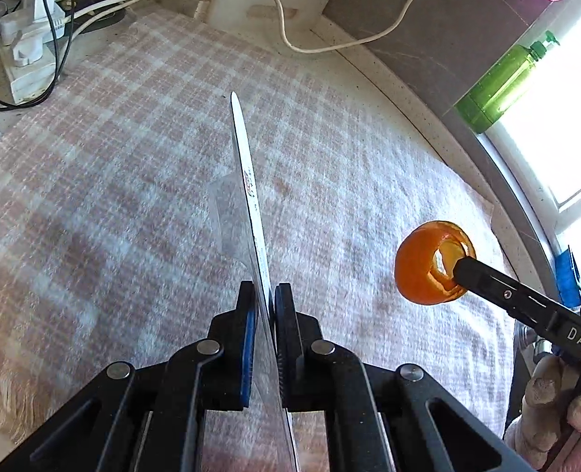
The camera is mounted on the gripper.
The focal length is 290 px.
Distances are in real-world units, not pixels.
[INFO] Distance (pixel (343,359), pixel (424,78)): 550 mm
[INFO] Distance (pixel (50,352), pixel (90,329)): 32 mm
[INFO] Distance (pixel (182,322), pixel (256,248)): 90 mm
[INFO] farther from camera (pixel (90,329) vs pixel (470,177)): Pixel (470,177)
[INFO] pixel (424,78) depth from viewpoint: 445 mm
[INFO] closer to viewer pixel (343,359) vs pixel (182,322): Pixel (343,359)
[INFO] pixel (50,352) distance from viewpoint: 114 mm
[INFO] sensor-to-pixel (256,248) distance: 112 mm
